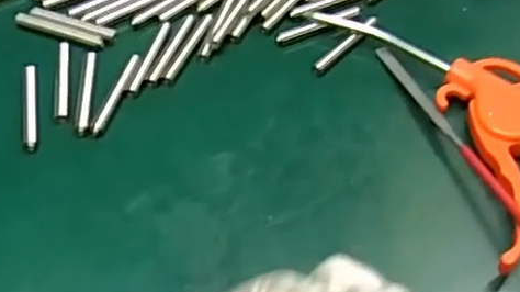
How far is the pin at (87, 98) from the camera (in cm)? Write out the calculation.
Endpoints: (89, 51), (80, 136)
Real span ≈ 4.9 cm
Span in the image = √((89 − 80)² + (136 − 51)²) = 85 px
Focal length ≈ 720 px
Depth = focal length × real span ÷ span in the image = 720 × 4.9 ÷ 85 = 41.5 cm
